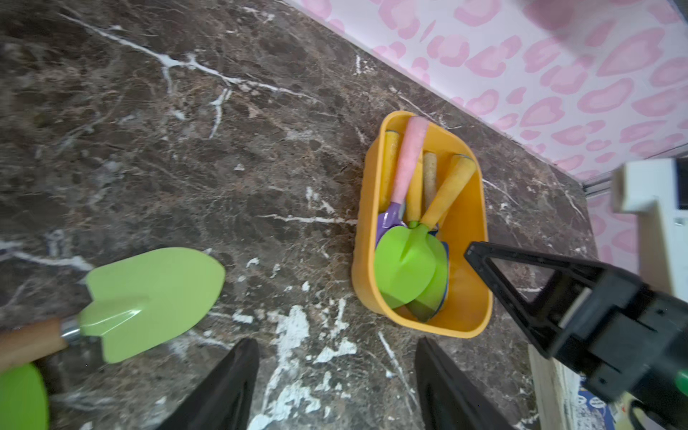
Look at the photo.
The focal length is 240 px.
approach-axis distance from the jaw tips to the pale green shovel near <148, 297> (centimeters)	9.3
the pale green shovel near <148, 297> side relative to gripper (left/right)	left
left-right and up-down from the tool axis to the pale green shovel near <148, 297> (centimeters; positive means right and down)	(-16.1, 6.6)
